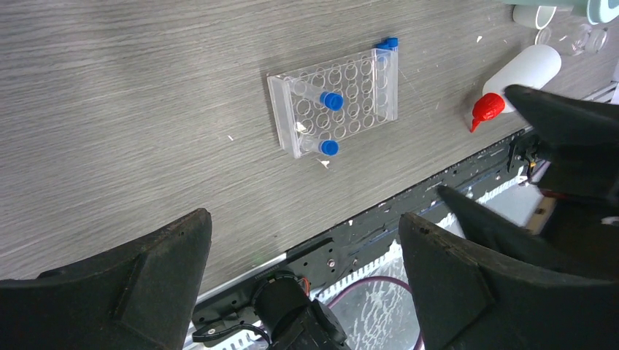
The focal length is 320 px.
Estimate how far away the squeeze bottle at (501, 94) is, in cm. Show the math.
Physical size: about 15.3 cm
Endpoints: (472, 120), (554, 49)
Size in pixels = sqrt((554 - 472)^2 + (120 - 49)^2) = 108 px
Depth = focal length * physical size / size in pixels = 320 * 15.3 / 108 = 45.3 cm
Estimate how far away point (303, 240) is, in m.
0.411
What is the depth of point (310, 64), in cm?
31.6
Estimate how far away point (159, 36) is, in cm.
24.0
